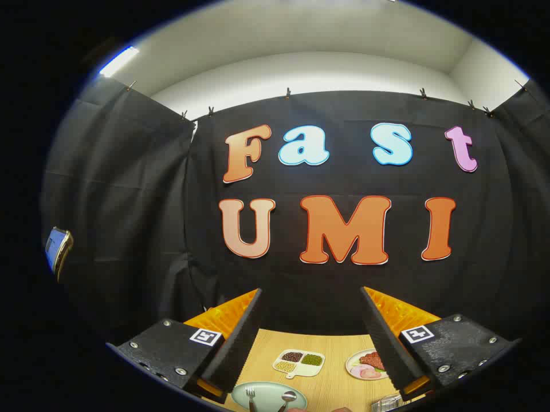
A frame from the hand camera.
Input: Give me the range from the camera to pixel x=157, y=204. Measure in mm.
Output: That's 932 millimetres.
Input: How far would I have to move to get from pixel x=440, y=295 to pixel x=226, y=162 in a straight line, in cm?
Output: ~134.4 centimetres
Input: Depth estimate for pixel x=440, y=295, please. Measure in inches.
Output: I'd estimate 20.0 inches.
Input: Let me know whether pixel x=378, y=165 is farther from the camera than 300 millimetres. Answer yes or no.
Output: yes
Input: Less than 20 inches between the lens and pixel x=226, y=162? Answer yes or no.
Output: no
